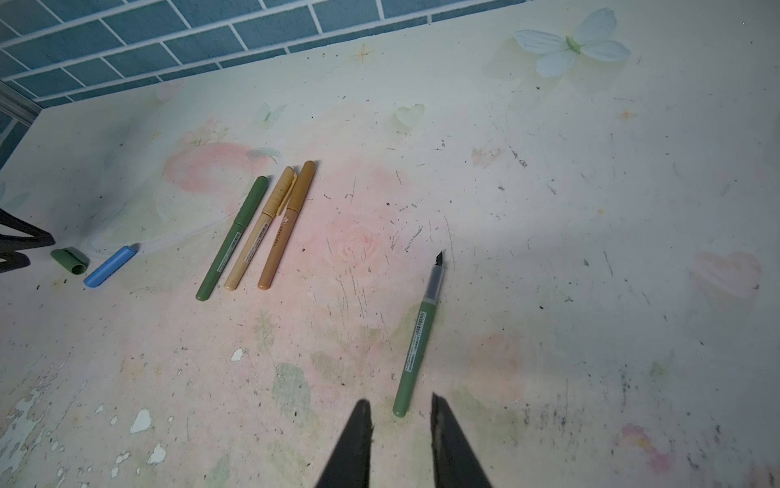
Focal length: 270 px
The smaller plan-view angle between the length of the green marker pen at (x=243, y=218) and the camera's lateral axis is 70 degrees.
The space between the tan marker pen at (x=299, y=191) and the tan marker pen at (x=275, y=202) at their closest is 10 mm.
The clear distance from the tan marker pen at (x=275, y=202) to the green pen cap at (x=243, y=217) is 17 mm.
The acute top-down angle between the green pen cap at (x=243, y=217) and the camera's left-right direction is 70 degrees.
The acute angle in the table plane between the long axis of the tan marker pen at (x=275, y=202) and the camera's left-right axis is 67 degrees.
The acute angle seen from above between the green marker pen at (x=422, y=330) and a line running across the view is 71 degrees.
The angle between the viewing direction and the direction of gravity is 29 degrees.
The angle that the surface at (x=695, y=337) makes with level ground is 0 degrees.
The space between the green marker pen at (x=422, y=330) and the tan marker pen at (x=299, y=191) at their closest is 148 mm.
